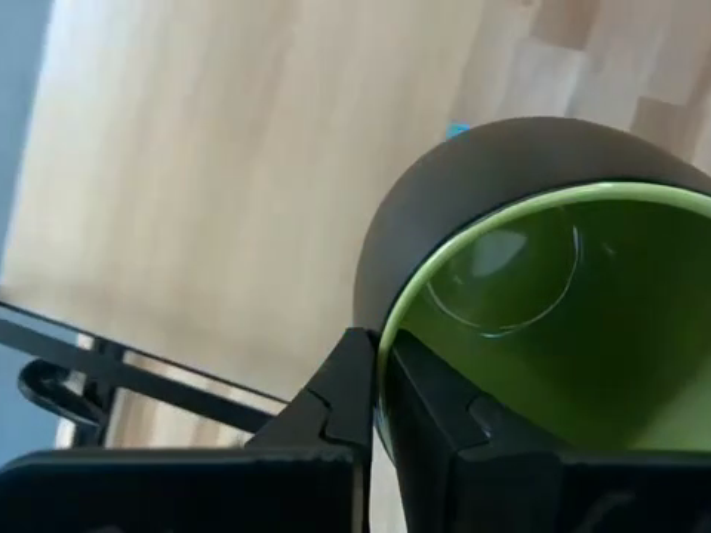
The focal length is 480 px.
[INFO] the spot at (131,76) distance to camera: 14.6 inches
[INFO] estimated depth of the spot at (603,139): 4.0 inches
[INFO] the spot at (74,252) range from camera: 15.2 inches
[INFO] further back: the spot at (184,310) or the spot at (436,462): the spot at (184,310)
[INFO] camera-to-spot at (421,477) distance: 3.0 inches
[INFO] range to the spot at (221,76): 14.1 inches
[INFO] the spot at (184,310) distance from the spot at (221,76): 7.2 inches
